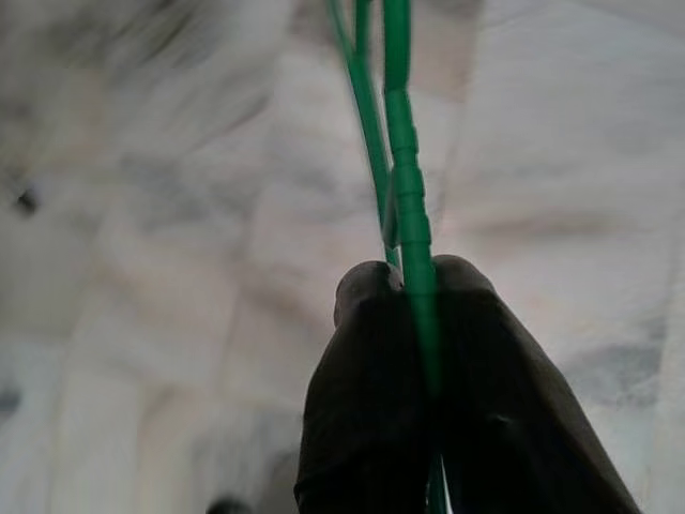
**Estimate the distance from the camera to the point at (234, 287). In centimeters, please.**
68.5 centimeters

**Estimate the distance from the camera to the point at (101, 236). In centimeters, please.**
78.7 centimeters

**Estimate the distance from the camera to the point at (153, 255). In centimeters, please.**
75.4 centimeters

**Estimate the distance from the camera to the point at (659, 337). In centimeters, please.**
57.6 centimeters

**Estimate the distance from the camera to the point at (340, 295). In centimeters, please.**
8.3 centimeters

**Estimate the distance from the camera to the point at (43, 379). In centimeters, please.**
76.8 centimeters

**What is the depth value of the point at (147, 106), in centimeters?**
76.3 centimeters

